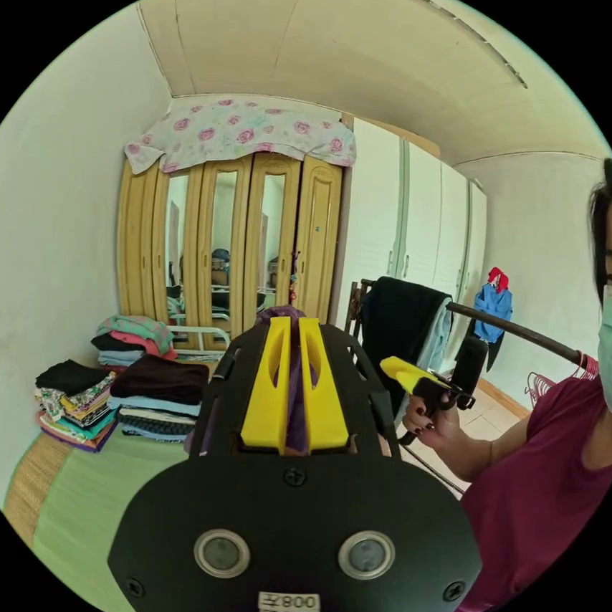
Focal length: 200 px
lens-to-spot at pixel (268, 174) distance - 4.7 feet
point-to-point distance the spot at pixel (208, 288)–the spot at pixel (188, 218) - 1.9 feet
the spot at pixel (299, 177) distance from viewpoint - 4.7 feet
camera depth of the spot at pixel (188, 218) - 4.5 feet
deeper object, the spot at pixel (317, 410) vs the spot at pixel (259, 171) - the spot at pixel (259, 171)
the spot at pixel (341, 231) / the spot at pixel (299, 177) distance - 1.8 feet
the spot at pixel (317, 410)–the spot at pixel (268, 174) distance - 5.8 feet
